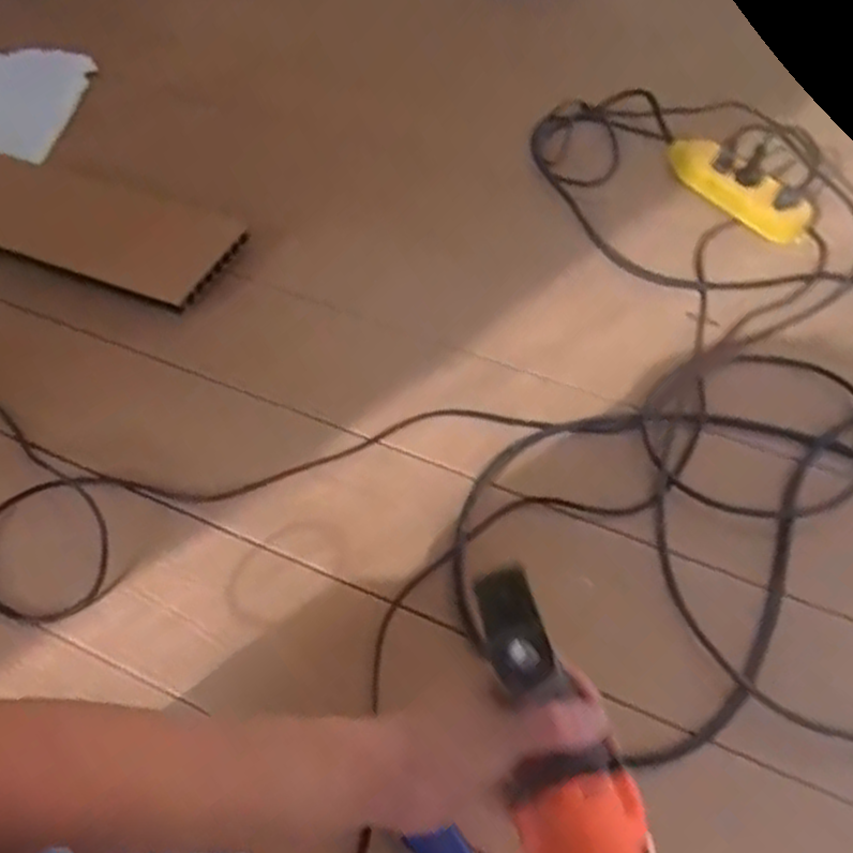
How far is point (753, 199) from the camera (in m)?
0.979
